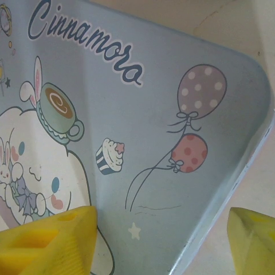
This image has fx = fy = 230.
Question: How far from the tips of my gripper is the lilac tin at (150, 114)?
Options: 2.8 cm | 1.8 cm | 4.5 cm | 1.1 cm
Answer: 4.5 cm

